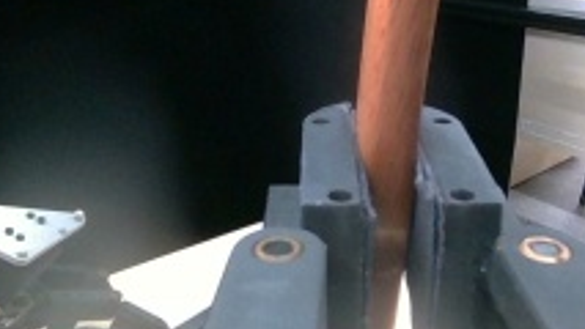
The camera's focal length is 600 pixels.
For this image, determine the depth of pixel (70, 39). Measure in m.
1.307m.
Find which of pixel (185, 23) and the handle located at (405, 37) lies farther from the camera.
Pixel (185, 23).
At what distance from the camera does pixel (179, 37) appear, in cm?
143.2cm.
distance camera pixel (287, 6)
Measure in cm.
155.0cm.
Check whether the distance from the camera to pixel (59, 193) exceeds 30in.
Yep.
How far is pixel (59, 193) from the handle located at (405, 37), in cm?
143.8cm.
